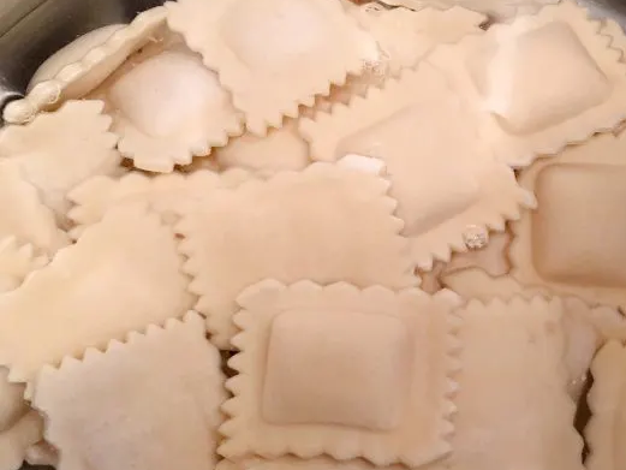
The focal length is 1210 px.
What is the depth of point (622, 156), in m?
0.29
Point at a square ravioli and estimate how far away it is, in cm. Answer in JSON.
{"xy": [291, 238], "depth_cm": 27.9}
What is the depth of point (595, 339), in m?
0.28
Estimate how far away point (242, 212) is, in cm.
28.0
